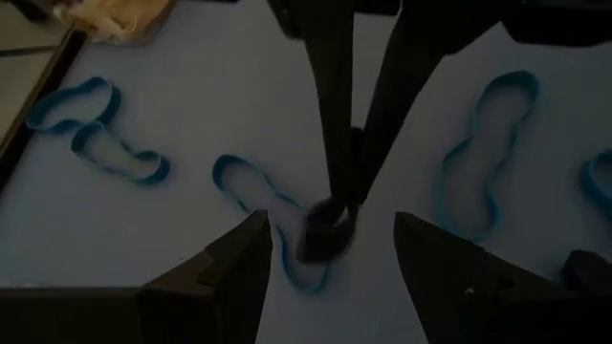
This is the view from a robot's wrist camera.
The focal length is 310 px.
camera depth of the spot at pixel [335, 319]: 9 inches
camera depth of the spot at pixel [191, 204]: 12 inches
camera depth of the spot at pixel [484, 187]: 10 inches
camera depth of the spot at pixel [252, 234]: 3 inches
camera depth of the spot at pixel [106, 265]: 12 inches
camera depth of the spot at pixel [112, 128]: 15 inches
